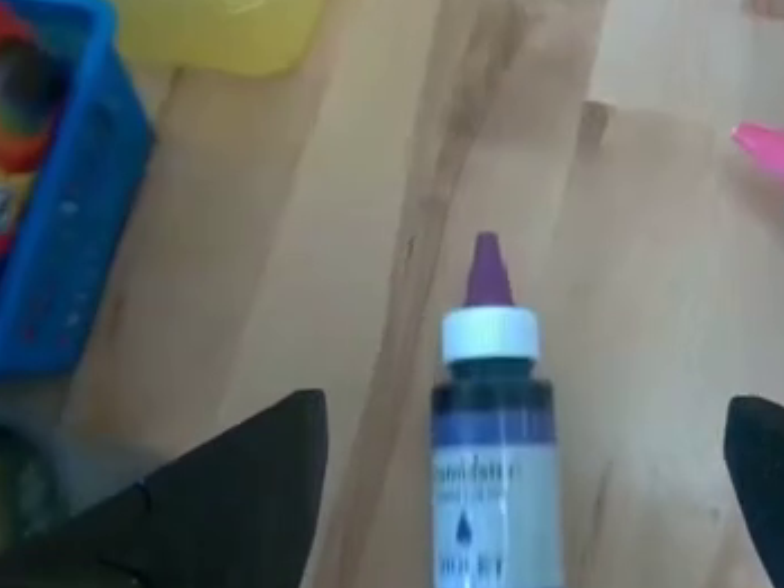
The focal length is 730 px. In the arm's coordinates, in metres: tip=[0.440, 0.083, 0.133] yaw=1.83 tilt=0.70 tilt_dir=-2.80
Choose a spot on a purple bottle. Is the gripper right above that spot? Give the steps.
Purple bottle: pixel (486, 492)
Where the gripper would land: (525, 481)
Gap right in the image ≈ -0.010 m
Gap up in the image ≈ -0.003 m
Image right, in the arm's axes = (cos(yaw), sin(yaw)) = (cos(1.83), sin(1.83)) = (-0.256, 0.967)
Image up, in the arm's axes = (-sin(yaw), cos(yaw)) = (-0.967, -0.256)
Move = gap right · image right + gap up · image up = -0.010 · (-0.256, 0.967) + (-0.003) · (-0.967, -0.256) = (0.005, -0.009) m
Goal = tip + move = (0.440, 0.083) + (0.005, -0.009) = (0.445, 0.074) m
Length of the move = √(0.005² + (-0.009)²) = 0.010 m
Lined up (within 0.02 m)? 0.010 < 0.02, so yes
